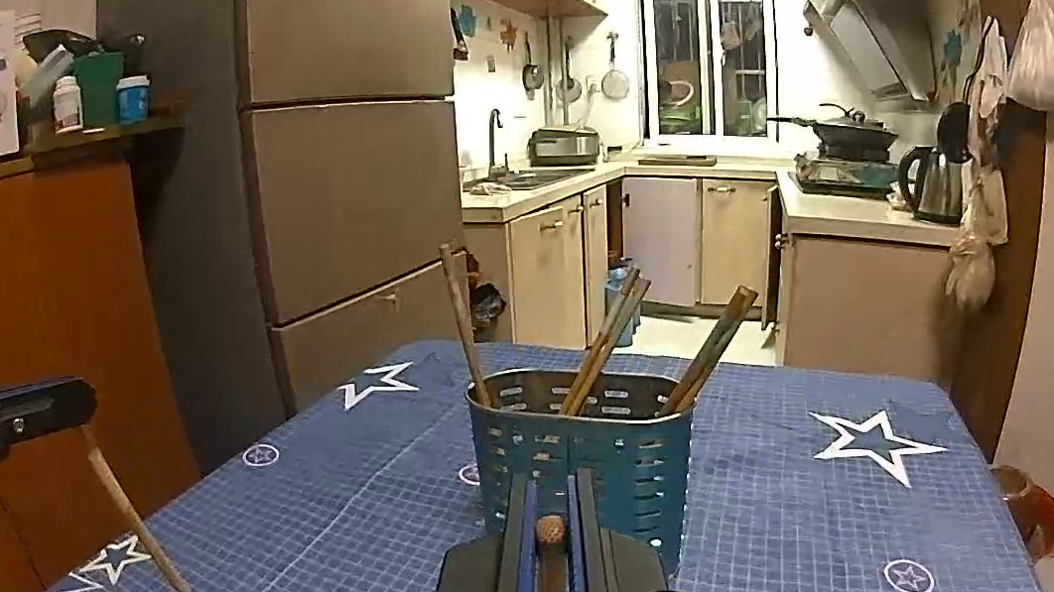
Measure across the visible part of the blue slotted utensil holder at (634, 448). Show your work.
Real size ≈ 14.2 cm
Opposite edges: (478, 464), (687, 478)
Size in pixels = √((687 - 478)² + (478 - 464)²) = 209 px
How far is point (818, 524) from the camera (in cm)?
45.7
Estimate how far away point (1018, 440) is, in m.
1.142
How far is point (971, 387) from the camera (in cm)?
132.1
